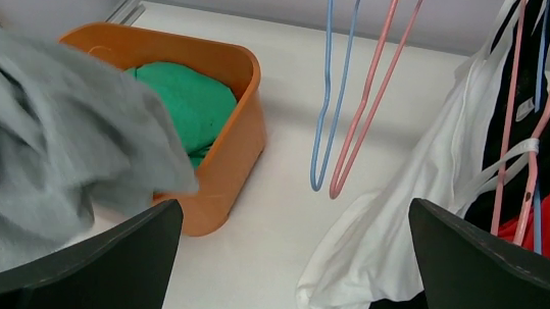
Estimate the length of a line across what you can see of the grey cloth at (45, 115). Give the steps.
True size ≈ 13.9 cm
Edge pixels: (9, 31), (91, 223)
Apparent size = √((91 - 9)² + (223 - 31)²) = 209 px
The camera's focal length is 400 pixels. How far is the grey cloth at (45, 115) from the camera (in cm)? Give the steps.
Distance from the camera = focal length × true size / apparent size = 400 × 13.9 / 209 = 26.6 cm
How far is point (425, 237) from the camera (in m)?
0.136
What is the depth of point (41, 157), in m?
0.261
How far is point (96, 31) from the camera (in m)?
0.676
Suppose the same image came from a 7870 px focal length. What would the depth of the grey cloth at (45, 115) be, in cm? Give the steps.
Distance from the camera = focal length × true size / apparent size = 7870 × 13.9 / 209 = 523.4 cm
